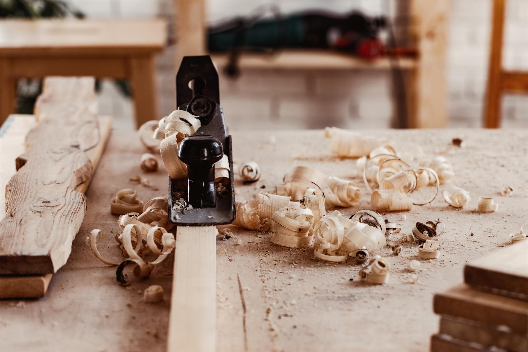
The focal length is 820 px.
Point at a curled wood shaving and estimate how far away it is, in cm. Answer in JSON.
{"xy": [322, 183], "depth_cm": 96.8}
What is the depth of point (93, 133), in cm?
110.2
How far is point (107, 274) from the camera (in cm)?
78.2
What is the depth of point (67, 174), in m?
0.928
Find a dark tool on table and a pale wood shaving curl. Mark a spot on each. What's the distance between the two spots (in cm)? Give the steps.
Dark tool on table: at (201, 149), depth ≈ 81.2 cm
Pale wood shaving curl: at (292, 227), depth ≈ 84.3 cm
Difference in the image plane ≈ 12.0 cm
Depth difference = 84.3 - 81.2 = 3.1 cm
Distance = sqrt(difference in the image plane^2 + depth difference^2) = sqrt(12.0^2 + 3.1^2) = 12.4 cm
